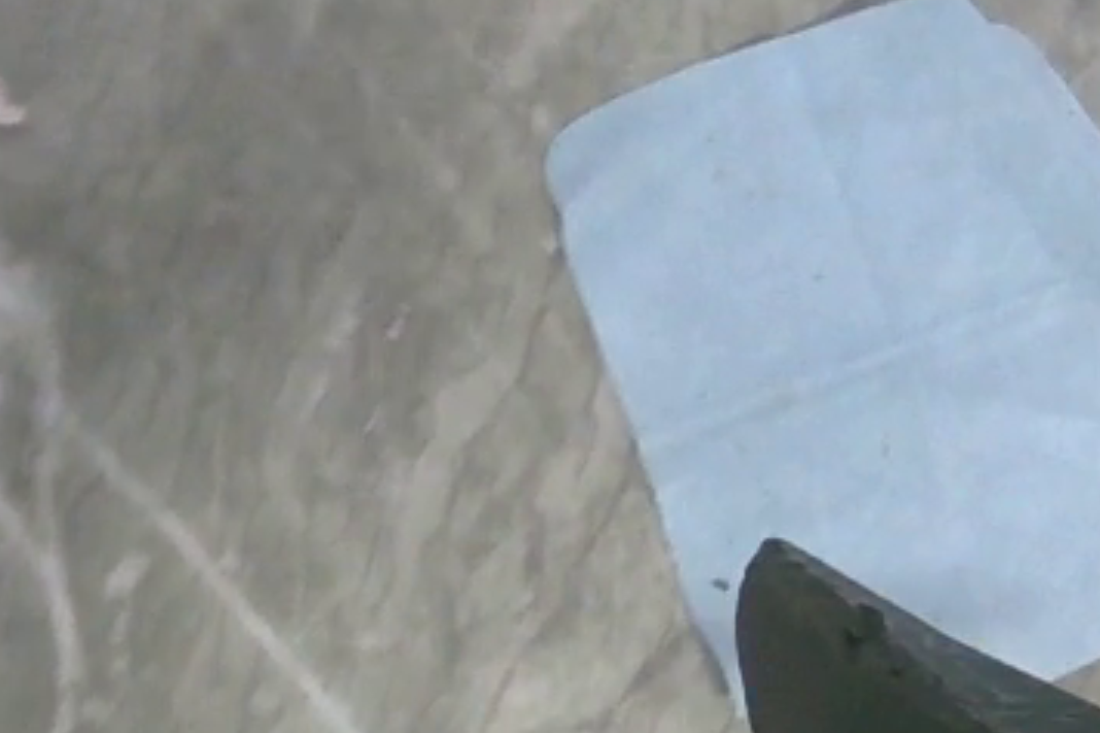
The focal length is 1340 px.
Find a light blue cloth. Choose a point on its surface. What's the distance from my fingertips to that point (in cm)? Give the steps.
Where the fingertips would meet: pixel (352, 555), depth ≈ 14.9 cm
Light blue cloth: pixel (953, 388), depth ≈ 25.8 cm
Forward = object depth − fingertip depth = 25.8 − 14.9 = 10.9 cm
Right of the fingertips ≈ 11.2 cm
Down from the fingertips ≈ -1.9 cm
Total distance = √(forward² + right² + down²) = √(10.9² + 11.2² + (-1.9)²) = 15.7 cm
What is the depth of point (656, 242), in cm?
25.1
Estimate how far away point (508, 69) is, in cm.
24.7
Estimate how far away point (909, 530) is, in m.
0.258
